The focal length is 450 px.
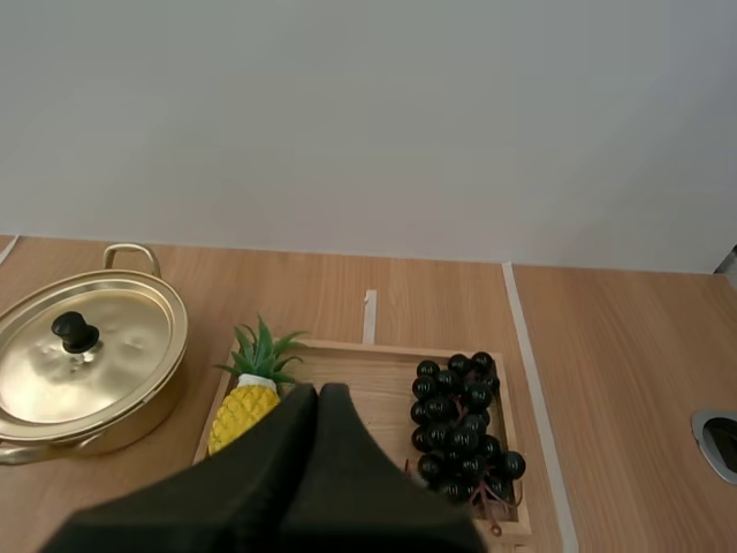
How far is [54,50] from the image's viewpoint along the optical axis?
0.389 metres

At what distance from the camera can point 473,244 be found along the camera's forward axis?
53.2cm

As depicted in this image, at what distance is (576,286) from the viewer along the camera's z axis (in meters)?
0.526

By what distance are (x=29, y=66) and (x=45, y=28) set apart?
4.6cm

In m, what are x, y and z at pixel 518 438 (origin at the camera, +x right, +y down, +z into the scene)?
(0.129, 0.141, 0.395)

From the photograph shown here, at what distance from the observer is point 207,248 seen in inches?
21.85

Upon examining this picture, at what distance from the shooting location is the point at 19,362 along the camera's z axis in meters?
0.351

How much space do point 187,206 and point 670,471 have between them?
21.58 inches

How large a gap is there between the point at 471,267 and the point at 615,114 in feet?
0.720

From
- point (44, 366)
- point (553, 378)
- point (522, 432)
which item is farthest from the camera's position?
point (553, 378)

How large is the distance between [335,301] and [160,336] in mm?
188

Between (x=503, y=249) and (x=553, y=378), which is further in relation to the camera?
(x=503, y=249)

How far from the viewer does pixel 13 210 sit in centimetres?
53.0

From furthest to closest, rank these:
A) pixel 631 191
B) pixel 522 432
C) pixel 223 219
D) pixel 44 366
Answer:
1. pixel 223 219
2. pixel 631 191
3. pixel 522 432
4. pixel 44 366

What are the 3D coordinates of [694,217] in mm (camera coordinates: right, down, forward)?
(355, -70, 489)

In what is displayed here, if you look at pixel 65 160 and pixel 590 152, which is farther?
pixel 65 160

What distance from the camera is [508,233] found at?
518mm

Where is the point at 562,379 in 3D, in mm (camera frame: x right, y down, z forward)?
(186, 98, 437)

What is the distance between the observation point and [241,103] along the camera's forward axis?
418 millimetres

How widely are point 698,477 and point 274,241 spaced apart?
48.2 cm

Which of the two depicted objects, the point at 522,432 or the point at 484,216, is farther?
the point at 484,216

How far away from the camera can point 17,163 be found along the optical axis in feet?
1.570

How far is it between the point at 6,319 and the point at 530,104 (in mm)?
500
